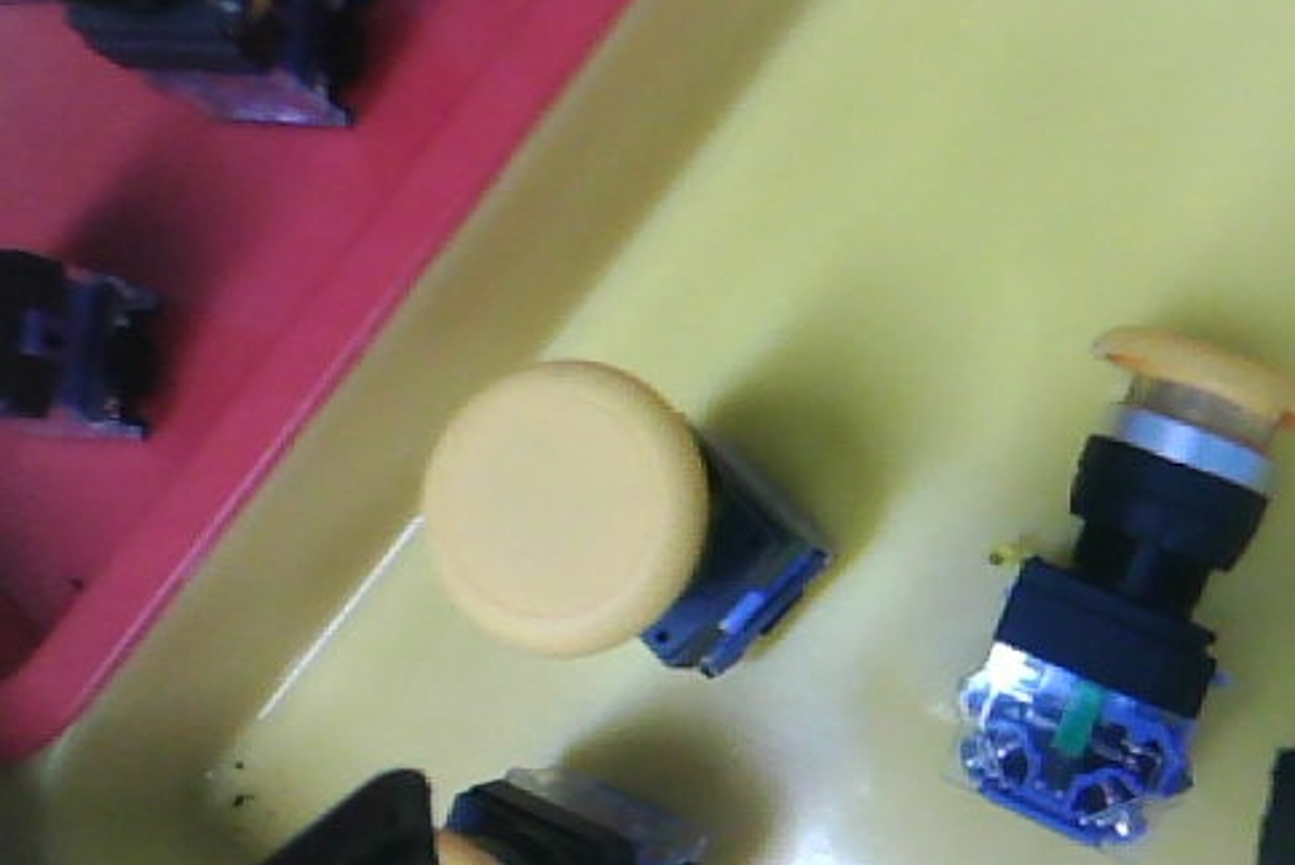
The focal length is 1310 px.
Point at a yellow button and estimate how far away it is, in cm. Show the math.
Location: (565, 480)
Edge pixels: (464, 609), (668, 404)
Apparent size = √((668 - 464)² + (609 - 404)²) = 289 px
True size ≈ 3.7 cm
Distance from the camera = focal length × true size / apparent size = 1310 × 3.7 / 289 = 16.8 cm
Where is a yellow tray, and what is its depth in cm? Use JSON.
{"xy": [892, 145], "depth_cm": 24.3}
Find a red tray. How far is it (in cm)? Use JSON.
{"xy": [279, 239], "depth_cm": 26.4}
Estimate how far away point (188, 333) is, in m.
0.266
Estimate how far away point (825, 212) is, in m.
0.244
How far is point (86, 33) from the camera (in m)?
0.230
